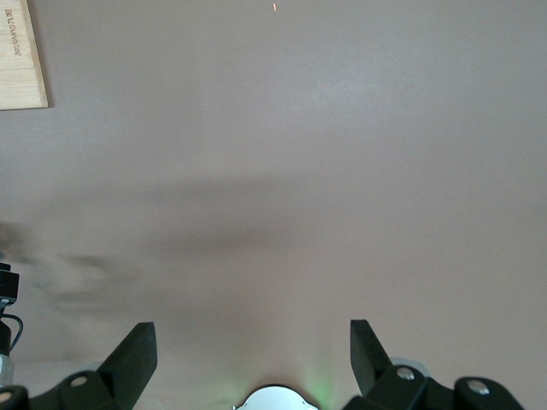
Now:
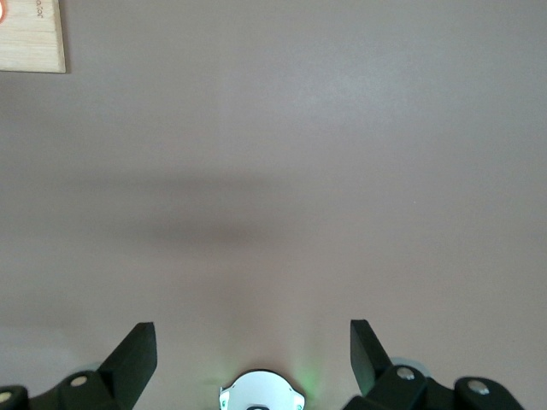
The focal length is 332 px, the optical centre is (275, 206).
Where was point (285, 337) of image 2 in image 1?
[293, 350]
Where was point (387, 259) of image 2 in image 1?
[388, 261]
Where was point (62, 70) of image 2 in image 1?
[45, 105]
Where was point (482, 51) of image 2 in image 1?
[461, 45]
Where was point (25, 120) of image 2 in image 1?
[12, 157]
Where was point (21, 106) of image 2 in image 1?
[8, 144]
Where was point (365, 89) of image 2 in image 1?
[348, 93]
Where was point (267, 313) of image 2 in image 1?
[272, 327]
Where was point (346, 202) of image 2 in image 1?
[341, 208]
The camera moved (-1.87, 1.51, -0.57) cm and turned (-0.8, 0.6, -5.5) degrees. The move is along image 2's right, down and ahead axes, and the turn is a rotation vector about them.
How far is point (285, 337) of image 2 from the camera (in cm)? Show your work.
Match in image 1: (293, 350)
Lens distortion: small
Without the rotation = (293, 350) rotated by (0.8, -0.6, 5.5) degrees = (276, 345)
Parallax in x = 276 - 285 = -9 px, too small to triangulate
Estimated depth ≈ 70.5 cm
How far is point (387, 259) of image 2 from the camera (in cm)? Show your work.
Match in image 1: (388, 261)
Lens distortion: small
Without the rotation = (388, 261) rotated by (0.8, -0.6, 5.5) degrees = (378, 266)
Parallax in x = 378 - 387 = -9 px, too small to triangulate
Estimated depth ≈ 65.4 cm
